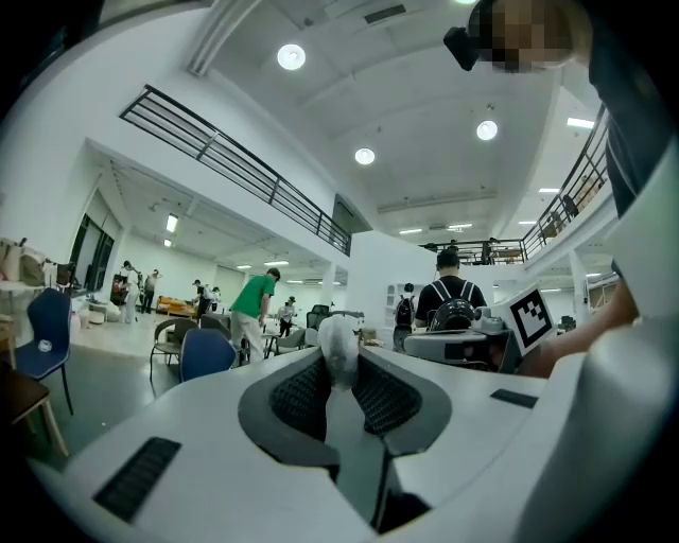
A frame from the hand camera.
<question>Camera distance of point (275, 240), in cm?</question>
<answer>It's 379.5 cm away.</answer>
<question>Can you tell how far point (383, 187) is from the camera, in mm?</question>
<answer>Roughly 6055 mm from the viewpoint.</answer>
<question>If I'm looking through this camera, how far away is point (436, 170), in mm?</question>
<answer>Around 4782 mm.</answer>
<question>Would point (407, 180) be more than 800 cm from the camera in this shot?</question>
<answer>No</answer>
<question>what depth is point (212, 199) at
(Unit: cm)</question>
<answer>Depth: 200.4 cm.</answer>
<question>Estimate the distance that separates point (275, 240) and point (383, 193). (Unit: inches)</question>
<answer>Roughly 198.3 in in a straight line.</answer>
